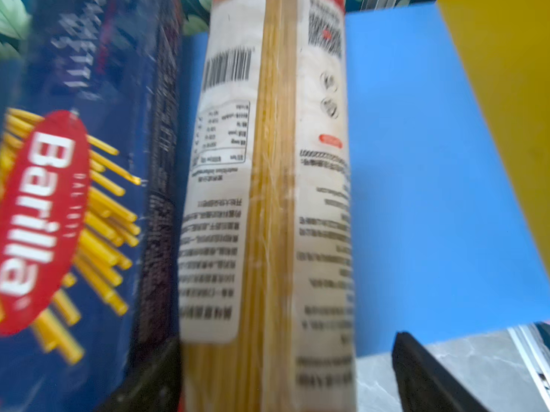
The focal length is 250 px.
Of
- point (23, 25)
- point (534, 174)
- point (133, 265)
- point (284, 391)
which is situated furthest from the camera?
point (23, 25)

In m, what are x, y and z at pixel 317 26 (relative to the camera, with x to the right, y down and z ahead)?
(0.023, -0.092, 0.135)

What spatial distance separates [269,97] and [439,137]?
4.10 inches

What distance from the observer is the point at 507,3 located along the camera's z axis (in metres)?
0.124

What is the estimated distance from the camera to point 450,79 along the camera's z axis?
0.505 ft

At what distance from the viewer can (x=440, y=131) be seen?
14.5 cm

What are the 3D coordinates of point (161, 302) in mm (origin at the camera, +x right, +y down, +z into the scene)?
(-48, 39, 111)

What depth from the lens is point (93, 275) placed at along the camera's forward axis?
9.6cm

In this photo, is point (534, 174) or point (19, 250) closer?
point (19, 250)

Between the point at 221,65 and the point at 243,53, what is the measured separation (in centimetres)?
1.3

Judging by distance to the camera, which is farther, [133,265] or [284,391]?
[133,265]

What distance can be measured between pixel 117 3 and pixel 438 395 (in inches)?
8.17

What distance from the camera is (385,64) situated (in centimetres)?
15.9

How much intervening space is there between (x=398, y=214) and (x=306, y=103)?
0.074m

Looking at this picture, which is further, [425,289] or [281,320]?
[425,289]

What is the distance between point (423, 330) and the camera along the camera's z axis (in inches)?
4.69

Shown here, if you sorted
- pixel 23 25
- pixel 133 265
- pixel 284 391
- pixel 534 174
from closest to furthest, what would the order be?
pixel 284 391
pixel 133 265
pixel 534 174
pixel 23 25

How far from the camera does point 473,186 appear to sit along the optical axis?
0.446ft

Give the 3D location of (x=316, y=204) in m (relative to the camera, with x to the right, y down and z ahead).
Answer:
(0.018, -0.001, 0.104)

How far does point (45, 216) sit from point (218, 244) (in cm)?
6.5

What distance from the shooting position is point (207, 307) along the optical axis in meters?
0.092

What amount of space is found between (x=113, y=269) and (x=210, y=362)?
4.9 cm

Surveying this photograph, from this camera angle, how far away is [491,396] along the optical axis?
232mm
